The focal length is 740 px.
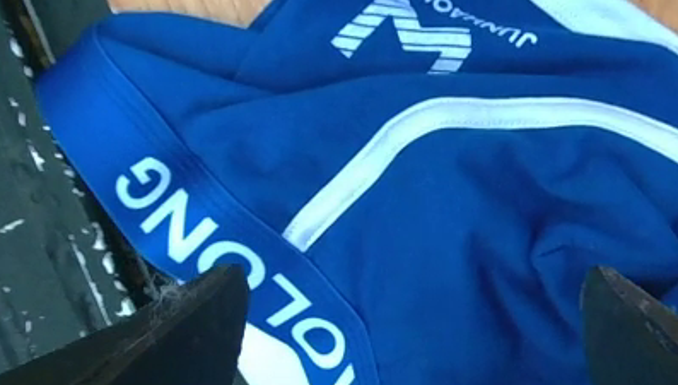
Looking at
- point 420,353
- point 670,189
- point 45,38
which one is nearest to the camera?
point 670,189

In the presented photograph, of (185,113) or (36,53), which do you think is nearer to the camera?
(185,113)

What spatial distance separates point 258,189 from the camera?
0.727ft

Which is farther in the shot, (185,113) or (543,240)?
(185,113)

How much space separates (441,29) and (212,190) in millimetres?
83

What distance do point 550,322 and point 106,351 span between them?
0.456 ft

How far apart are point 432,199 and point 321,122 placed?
3.9cm

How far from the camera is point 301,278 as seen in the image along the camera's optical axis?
224 millimetres

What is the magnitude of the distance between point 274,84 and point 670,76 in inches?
4.60

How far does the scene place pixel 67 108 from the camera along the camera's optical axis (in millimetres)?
240

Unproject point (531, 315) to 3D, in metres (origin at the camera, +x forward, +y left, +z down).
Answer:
(0.205, -0.056, 0.035)

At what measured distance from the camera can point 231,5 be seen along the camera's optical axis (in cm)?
24.6

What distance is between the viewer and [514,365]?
213 millimetres

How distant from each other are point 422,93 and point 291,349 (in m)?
0.093

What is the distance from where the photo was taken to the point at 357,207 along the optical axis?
21.3 centimetres

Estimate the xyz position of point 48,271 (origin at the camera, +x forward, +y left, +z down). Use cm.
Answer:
(26.7, 9.8, 2.7)

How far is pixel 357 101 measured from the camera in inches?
8.23

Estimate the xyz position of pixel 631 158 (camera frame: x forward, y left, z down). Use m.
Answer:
(0.194, -0.081, -0.009)

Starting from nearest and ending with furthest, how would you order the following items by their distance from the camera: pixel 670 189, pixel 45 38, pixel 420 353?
pixel 670 189 → pixel 420 353 → pixel 45 38

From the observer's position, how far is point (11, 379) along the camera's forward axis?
0.095 m

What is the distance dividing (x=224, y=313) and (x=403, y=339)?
8.8cm

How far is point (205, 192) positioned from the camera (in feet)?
0.738

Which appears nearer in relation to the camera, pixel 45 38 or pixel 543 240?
pixel 543 240
